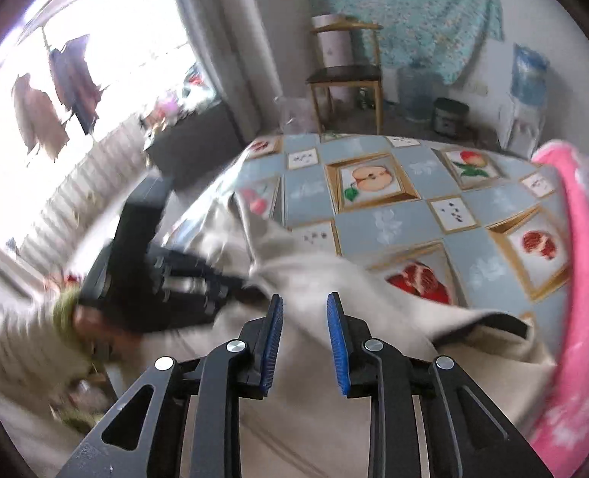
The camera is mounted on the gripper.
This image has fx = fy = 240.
Comparing how far the spot at column 124, row 236 and the spot at column 175, row 123 are from the camera, the nearer is the spot at column 124, row 236.
Comparing how far the spot at column 154, row 104 and the spot at column 117, row 149 are from the camera, the nearer is the spot at column 154, row 104.
Comparing how far the spot at column 445, row 368 and the spot at column 400, row 327 are from the camera, the nearer is the spot at column 445, row 368.
From the viewpoint of this photo, the spot at column 401, row 67 is forty-five inches away.
